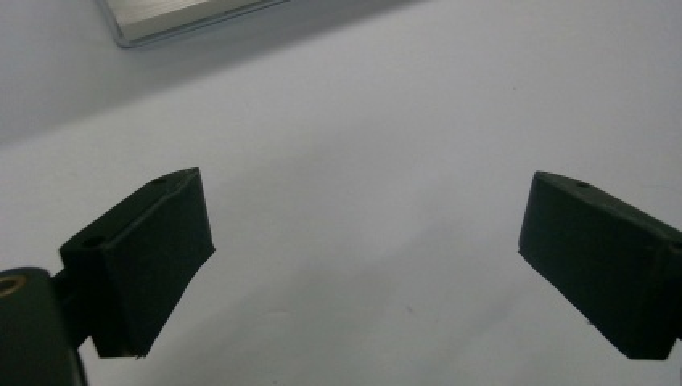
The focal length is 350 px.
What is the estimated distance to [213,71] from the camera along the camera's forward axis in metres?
0.194

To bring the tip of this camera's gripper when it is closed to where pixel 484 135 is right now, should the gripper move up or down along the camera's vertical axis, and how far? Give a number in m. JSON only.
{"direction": "up", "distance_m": 0.031}

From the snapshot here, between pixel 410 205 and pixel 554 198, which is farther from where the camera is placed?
pixel 410 205

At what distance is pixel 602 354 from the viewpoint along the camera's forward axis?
12.3 cm

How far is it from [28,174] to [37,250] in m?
0.041

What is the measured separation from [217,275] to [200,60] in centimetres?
13.1

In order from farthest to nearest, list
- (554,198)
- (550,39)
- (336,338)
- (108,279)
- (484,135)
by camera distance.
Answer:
1. (550,39)
2. (484,135)
3. (336,338)
4. (554,198)
5. (108,279)

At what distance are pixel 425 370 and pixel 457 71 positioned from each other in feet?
0.533

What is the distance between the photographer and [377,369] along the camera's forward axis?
11.8cm

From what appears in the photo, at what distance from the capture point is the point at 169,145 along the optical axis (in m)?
0.165

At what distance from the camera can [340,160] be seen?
0.542 ft

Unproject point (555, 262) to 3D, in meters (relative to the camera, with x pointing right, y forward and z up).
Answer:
(0.053, 0.085, -0.017)

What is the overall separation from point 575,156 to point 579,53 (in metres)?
0.092

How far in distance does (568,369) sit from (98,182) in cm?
19.9

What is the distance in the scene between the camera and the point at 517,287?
0.135 meters

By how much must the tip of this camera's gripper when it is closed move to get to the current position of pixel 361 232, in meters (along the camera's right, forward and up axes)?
(-0.002, 0.034, -0.014)

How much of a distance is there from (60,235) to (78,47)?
12.6 cm

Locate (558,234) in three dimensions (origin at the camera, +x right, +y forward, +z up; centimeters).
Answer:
(5.3, 8.5, -1.0)

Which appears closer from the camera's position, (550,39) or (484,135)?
(484,135)

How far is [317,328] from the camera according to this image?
12.4 centimetres

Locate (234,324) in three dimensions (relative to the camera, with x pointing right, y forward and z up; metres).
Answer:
(-0.038, 0.123, -0.046)

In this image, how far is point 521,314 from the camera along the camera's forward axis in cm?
13.0

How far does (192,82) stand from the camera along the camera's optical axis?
189 millimetres

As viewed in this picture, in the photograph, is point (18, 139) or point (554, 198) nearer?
point (554, 198)

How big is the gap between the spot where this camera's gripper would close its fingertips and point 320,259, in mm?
40

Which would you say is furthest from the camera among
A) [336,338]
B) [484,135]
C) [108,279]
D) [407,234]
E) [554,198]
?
[484,135]

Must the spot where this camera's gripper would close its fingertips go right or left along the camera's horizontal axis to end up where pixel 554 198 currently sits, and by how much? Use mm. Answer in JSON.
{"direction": "right", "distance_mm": 43}
